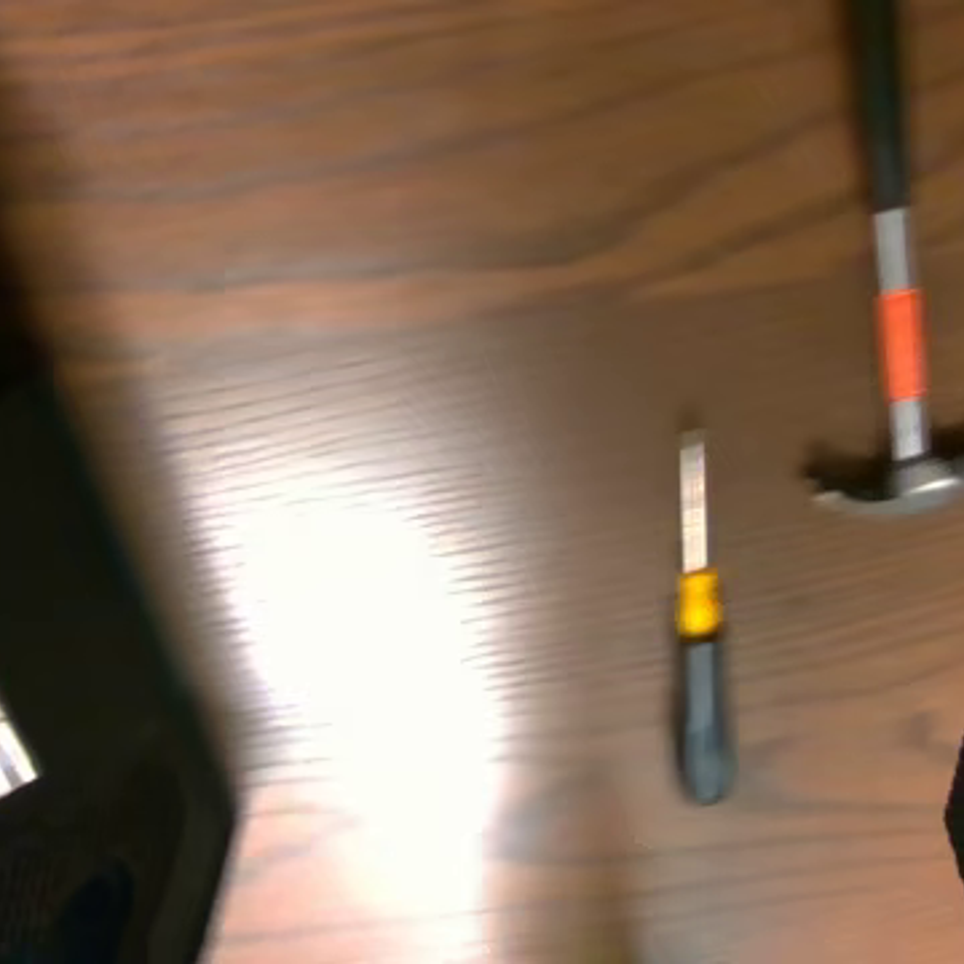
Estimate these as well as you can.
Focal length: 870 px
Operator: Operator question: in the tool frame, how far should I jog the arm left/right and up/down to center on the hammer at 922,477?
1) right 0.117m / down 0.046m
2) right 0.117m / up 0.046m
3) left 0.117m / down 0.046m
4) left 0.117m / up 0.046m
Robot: 1
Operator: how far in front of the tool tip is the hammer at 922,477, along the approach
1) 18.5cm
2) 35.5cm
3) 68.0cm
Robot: 1
